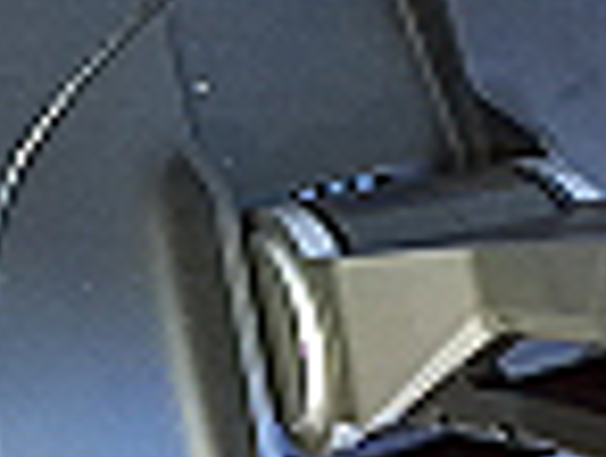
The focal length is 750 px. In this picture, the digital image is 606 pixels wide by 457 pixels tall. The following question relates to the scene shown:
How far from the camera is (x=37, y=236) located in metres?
0.379

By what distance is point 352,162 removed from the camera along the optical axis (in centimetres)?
48.8

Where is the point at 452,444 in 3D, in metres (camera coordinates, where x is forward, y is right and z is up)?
(0.474, 0.089, -0.132)

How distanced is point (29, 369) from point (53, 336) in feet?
0.068

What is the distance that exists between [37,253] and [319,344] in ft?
0.515

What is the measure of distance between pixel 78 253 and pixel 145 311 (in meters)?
0.047

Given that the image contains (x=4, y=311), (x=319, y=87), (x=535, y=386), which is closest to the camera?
(x=535, y=386)

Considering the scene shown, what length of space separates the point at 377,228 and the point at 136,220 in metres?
0.132

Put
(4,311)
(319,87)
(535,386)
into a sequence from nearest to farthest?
(535,386) < (4,311) < (319,87)

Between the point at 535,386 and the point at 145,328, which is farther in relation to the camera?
the point at 145,328

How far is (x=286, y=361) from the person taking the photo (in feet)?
1.196

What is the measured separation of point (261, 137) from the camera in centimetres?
46.7

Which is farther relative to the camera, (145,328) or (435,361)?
(145,328)

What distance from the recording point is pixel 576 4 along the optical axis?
0.547 metres

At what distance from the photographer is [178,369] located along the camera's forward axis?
388mm

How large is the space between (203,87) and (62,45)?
9.3 cm

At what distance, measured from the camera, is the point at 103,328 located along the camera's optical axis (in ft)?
1.256

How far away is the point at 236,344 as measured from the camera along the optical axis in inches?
14.98

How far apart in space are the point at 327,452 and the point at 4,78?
257 mm

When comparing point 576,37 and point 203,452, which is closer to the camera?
point 203,452

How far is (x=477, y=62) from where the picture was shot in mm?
506

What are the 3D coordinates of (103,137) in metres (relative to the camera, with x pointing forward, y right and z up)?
(0.402, -0.111, 0.051)

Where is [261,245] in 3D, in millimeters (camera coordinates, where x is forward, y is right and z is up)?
(366, -21, -8)
